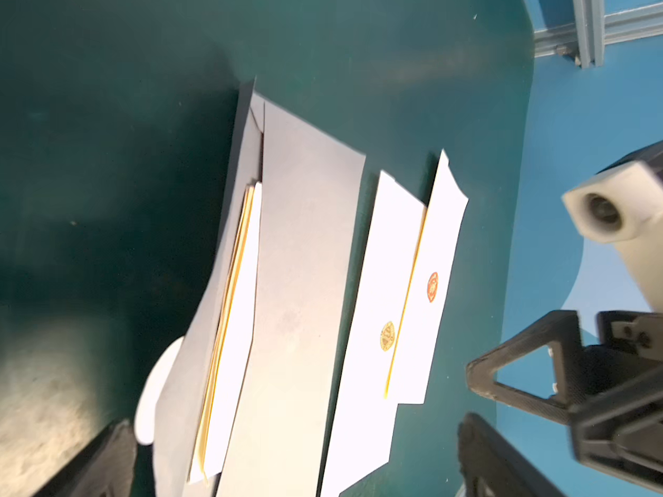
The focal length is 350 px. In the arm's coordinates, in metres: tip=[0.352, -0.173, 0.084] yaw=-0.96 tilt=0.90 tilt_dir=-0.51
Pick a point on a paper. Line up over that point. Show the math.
Paper: pixel (364, 413)
Spot straight below the gripper: (162, 336)
Gap right in the picture ≈ 0.158 m
Gap up in the picture ≈ -0.112 m
Picture right, in the arm's axes = (cos(yaw), sin(yaw)) = (cos(-0.96), sin(-0.96)) = (0.574, -0.819)
Picture up, in the arm's axes = (-sin(yaw), cos(yaw)) = (0.819, 0.574)
Move = gap right × picture right + gap up × picture up = 0.158 × (0.574, -0.819) + (-0.112) × (0.819, 0.574) = (-0.001, -0.194) m
New position = tip + move = (0.352, -0.173) + (-0.001, -0.194) = (0.351, -0.367) m
Distance to move = √((-0.001)² + (-0.194)²) = 0.194 m
Lined up before moving (within 0.02 m)? 0.194 ≥ 0.02, so no
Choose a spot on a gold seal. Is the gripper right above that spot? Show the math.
Gold seal: pixel (388, 328)
Spot straight below the gripper: (162, 336)
Gap right in the picture ≈ 0.192 m
Gap up in the picture ≈ -0.059 m (measured in the arm's xy plane; from this camera angle, the point appears above the landing spot)
Picture right, in the arm's axes = (cos(yaw), sin(yaw)) = (cos(-0.96), sin(-0.96)) = (0.574, -0.819)
Picture up, in the arm's axes = (-sin(yaw), cos(yaw)) = (0.819, 0.574)
Move = gap right × picture right + gap up × picture up = 0.192 × (0.574, -0.819) + (-0.059) × (0.819, 0.574) = (0.062, -0.191) m
New position = tip + move = (0.352, -0.173) + (0.062, -0.191) = (0.414, -0.364) m
Distance to move = √(0.062² + (-0.191)²) = 0.201 m
Lined up (within 0.02 m)? 0.201 ≥ 0.02, so no
